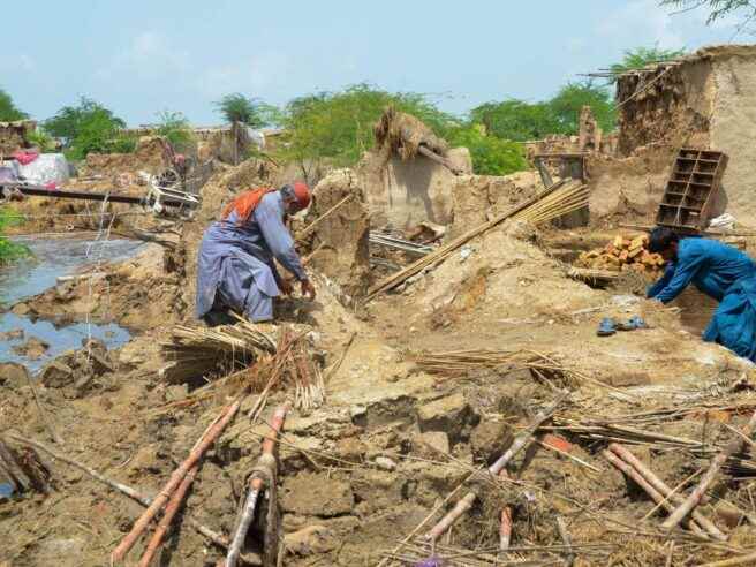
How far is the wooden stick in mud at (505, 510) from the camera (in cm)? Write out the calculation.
Edges: (506, 469), (505, 550)
Physical size: about 36.2 cm
Apparent size = sqrt((506 - 505)^2 + (550 - 469)^2) = 81 px
Focal length: about 910 px
Distance from the camera = focal length * physical size / apparent size = 910 * 36.2 / 81 = 406.7 cm
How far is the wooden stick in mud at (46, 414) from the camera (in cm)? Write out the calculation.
Edges: (28, 370), (63, 443)
Physical size: about 46.3 cm
Apparent size = sqrt((63 - 28)^2 + (443 - 370)^2) = 81 px
Distance from the camera = focal length * physical size / apparent size = 910 * 46.3 / 81 = 520.2 cm
